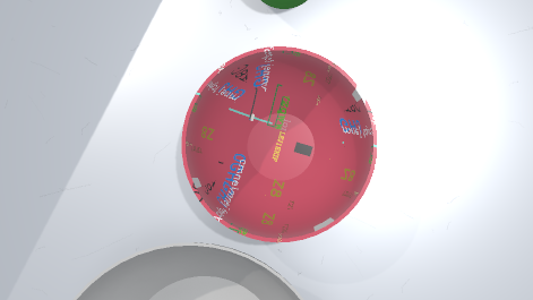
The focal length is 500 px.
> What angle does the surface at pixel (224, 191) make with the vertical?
30 deg.
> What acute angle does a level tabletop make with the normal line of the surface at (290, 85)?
40 deg.
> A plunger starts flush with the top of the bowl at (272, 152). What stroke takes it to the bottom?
0.058 m.
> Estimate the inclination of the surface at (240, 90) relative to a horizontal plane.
57 deg.
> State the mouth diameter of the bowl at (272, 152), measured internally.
0.107 m.
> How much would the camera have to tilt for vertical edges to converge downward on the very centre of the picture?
3 deg.
